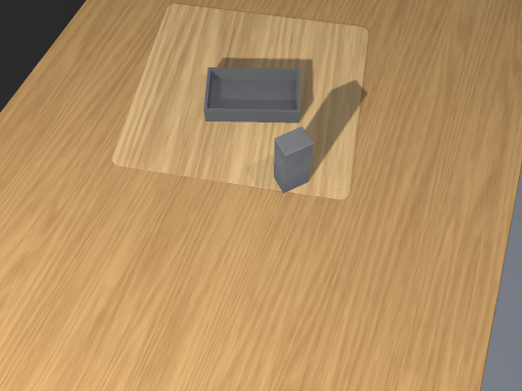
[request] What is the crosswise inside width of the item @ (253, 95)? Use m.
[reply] about 0.075 metres
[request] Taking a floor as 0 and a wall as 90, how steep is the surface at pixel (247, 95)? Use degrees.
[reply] about 0 degrees
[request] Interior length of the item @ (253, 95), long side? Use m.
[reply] about 0.135 metres
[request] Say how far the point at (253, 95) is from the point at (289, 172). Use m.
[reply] about 0.184 metres
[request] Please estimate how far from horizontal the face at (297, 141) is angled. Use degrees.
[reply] about 0 degrees
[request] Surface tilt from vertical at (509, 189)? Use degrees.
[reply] about 90 degrees
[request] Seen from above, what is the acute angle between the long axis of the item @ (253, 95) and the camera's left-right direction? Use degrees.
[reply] about 2 degrees
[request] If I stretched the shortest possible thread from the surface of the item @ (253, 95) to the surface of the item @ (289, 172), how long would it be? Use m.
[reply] about 0.078 metres
